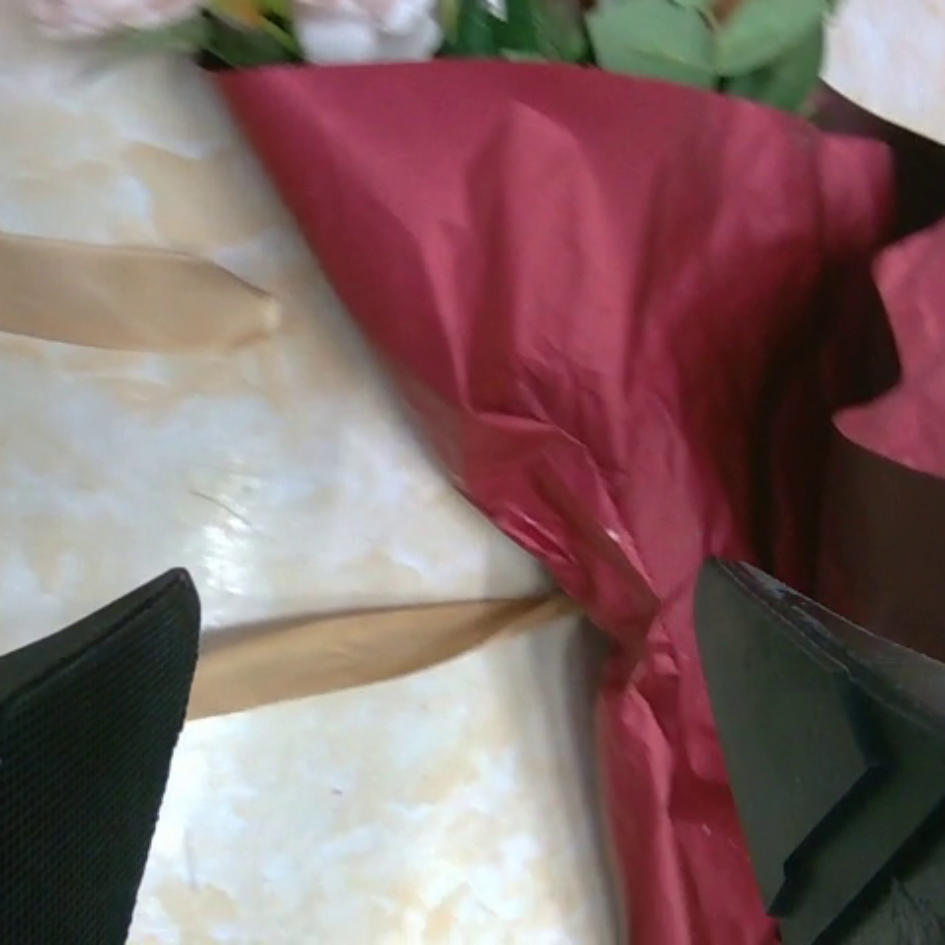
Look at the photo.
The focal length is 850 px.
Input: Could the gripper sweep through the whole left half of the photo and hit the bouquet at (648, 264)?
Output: no
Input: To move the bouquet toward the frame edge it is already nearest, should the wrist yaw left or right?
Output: left
